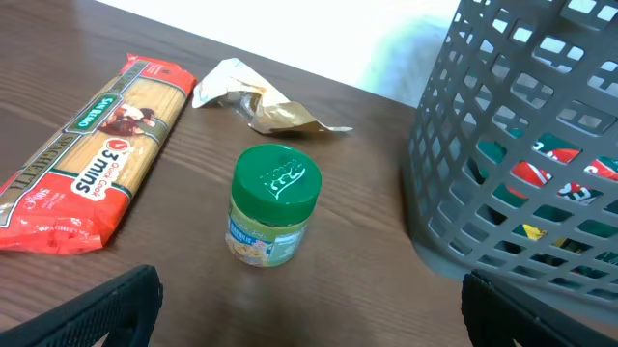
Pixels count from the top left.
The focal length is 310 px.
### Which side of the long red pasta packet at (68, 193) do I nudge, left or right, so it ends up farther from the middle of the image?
right

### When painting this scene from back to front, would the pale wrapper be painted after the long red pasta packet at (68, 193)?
no

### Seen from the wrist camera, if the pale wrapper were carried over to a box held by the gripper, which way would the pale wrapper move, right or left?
right

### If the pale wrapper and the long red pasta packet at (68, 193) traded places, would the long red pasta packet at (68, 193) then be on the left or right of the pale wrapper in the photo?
right

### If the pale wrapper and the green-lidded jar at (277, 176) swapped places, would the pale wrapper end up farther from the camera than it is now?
no

